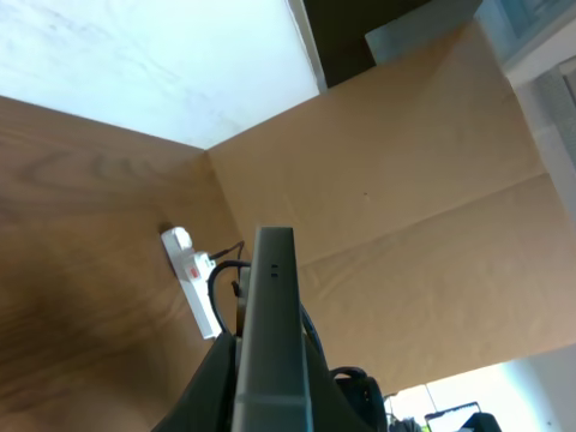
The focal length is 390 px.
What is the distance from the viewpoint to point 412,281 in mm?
1015

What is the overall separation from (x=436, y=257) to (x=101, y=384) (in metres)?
0.82

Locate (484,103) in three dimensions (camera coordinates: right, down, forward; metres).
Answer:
(0.461, -0.265, 0.943)

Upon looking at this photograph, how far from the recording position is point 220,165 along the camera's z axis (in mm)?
1123

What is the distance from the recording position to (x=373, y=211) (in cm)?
102.4

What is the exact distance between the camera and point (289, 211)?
3.547 feet

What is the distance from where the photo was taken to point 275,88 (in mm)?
853

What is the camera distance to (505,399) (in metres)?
3.10

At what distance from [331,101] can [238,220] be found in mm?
415

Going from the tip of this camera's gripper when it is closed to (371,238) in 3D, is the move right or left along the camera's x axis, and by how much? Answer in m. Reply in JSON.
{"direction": "right", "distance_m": 0.222}

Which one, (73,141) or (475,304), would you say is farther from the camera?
(475,304)

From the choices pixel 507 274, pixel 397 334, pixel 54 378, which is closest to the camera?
pixel 54 378

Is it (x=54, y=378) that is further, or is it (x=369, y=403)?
(x=54, y=378)

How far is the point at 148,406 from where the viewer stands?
485 millimetres

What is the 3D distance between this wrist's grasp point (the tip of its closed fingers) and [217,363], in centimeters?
2.1

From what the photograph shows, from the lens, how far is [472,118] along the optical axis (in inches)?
37.41

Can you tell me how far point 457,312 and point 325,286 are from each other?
333mm

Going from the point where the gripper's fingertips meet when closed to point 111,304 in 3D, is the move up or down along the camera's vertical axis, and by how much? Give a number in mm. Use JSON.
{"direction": "down", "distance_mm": 82}

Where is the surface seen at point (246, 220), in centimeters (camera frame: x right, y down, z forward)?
(-12.0, 1.2, 111.3)

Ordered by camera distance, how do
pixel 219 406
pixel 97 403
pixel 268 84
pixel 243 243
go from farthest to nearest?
1. pixel 243 243
2. pixel 268 84
3. pixel 97 403
4. pixel 219 406

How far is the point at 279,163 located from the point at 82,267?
0.68 m

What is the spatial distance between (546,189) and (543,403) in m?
2.91

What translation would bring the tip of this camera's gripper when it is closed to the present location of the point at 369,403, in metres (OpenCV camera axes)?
(0.064, 0.099, 0.183)

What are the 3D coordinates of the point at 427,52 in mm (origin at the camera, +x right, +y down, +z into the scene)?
(338, -399, 966)

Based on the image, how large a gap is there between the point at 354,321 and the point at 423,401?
97.19 inches

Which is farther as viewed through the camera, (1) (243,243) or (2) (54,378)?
(1) (243,243)

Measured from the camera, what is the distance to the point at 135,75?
539 millimetres
